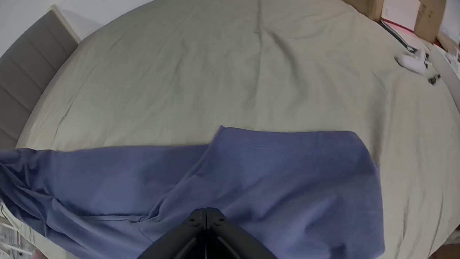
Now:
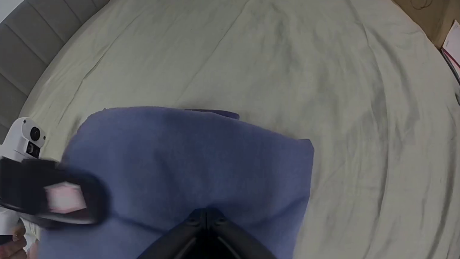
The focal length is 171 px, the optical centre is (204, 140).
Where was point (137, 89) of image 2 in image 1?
[90, 128]
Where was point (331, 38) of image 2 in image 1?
[219, 57]
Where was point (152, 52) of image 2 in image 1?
[99, 100]
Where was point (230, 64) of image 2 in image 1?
[139, 102]
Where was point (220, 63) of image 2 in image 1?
[134, 103]
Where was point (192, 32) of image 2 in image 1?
[124, 80]
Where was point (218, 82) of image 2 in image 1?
[131, 116]
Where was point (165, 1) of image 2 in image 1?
[114, 50]
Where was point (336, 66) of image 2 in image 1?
[213, 82]
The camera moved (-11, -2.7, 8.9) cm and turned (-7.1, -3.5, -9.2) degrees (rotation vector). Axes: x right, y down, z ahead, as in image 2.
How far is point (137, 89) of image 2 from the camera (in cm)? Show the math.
Same point in image 1: (90, 128)
Lens distortion: too large to triangulate
Depth ≈ 20.7 cm
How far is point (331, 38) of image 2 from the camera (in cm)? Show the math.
Same point in image 1: (219, 57)
Lens distortion: too large to triangulate
Depth ≈ 16.8 cm
